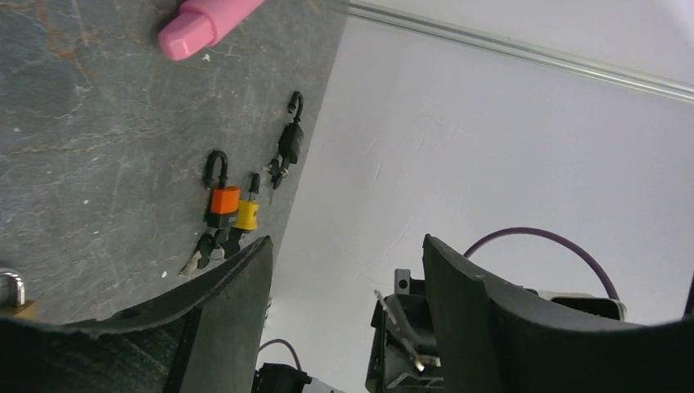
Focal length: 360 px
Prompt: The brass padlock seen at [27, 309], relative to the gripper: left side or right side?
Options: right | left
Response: left

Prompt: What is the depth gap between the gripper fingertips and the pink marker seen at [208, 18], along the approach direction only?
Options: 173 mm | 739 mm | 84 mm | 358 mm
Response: 173 mm

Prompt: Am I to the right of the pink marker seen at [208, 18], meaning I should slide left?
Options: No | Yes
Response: Yes

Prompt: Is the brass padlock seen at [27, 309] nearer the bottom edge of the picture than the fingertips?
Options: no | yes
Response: yes

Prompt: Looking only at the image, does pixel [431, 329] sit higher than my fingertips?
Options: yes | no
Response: no

